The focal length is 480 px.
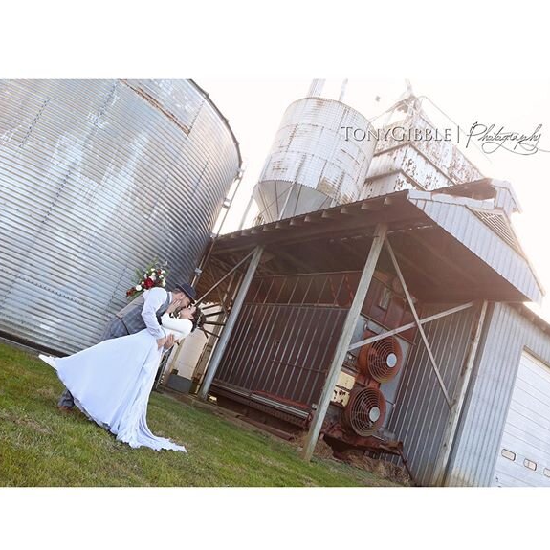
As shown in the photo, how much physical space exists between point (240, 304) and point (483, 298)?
18.7ft

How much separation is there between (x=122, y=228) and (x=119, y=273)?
0.99 meters

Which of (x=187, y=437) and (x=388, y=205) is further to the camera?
(x=388, y=205)

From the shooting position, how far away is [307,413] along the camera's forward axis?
10514mm

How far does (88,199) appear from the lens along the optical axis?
394 inches

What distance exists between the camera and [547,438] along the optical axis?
1232cm

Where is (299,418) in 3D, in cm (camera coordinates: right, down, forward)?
(55, 317, 1066)

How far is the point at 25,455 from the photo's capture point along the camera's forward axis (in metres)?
3.11

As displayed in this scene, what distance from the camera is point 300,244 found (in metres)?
12.6

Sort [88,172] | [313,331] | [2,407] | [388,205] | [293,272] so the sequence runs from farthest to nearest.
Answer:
[293,272] → [313,331] → [88,172] → [388,205] → [2,407]

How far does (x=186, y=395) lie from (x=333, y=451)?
428 cm

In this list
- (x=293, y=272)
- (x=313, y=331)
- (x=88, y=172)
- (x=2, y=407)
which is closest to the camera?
(x=2, y=407)

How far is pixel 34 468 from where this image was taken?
2.99m

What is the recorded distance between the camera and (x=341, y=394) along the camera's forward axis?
1079 centimetres

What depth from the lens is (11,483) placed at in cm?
272

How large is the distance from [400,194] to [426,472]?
620 cm

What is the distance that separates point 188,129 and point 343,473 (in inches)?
328

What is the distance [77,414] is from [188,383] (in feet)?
33.6

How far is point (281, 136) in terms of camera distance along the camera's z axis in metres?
16.5

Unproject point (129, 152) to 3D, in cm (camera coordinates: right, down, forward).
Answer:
(-318, -268, 1058)

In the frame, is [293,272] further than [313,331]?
Yes

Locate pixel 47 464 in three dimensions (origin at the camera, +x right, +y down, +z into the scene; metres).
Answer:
(-1.49, 1.24, 3.11)
